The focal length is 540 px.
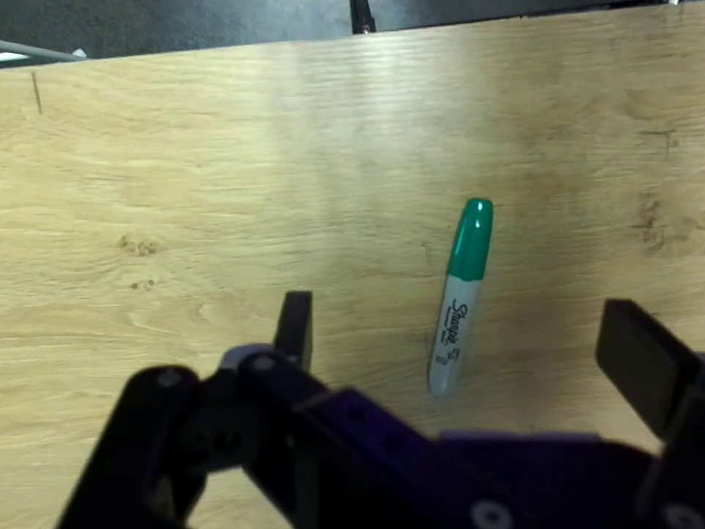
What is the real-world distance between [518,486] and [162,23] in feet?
4.235

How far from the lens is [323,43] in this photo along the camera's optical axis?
329 mm

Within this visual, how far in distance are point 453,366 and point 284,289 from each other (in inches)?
5.02

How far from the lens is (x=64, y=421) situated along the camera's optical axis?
39.9 cm

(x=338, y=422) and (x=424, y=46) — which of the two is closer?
(x=338, y=422)

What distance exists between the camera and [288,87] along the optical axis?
335mm

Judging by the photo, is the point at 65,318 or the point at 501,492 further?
the point at 65,318

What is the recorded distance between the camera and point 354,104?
337 millimetres

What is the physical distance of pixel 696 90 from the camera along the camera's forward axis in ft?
1.094

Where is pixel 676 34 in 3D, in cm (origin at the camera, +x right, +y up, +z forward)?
(19.3, 13.7, 32.5)

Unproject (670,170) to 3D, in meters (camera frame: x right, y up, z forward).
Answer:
(0.202, 0.059, 0.346)

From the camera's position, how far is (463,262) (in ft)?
1.133

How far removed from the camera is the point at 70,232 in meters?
0.361

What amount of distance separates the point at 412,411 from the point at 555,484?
1.034 feet

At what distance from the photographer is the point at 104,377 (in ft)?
1.275

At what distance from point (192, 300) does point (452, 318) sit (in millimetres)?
178

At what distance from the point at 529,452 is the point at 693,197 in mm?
328

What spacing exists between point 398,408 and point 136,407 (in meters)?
0.312

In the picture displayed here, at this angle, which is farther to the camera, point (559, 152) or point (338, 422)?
point (559, 152)

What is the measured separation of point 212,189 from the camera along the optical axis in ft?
1.155

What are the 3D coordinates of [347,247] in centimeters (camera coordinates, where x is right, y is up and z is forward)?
(-0.3, 1.1, 36.1)

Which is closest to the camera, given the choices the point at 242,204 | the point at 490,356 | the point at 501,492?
the point at 501,492

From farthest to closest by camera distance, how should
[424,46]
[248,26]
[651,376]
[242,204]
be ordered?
[248,26] → [242,204] → [424,46] → [651,376]
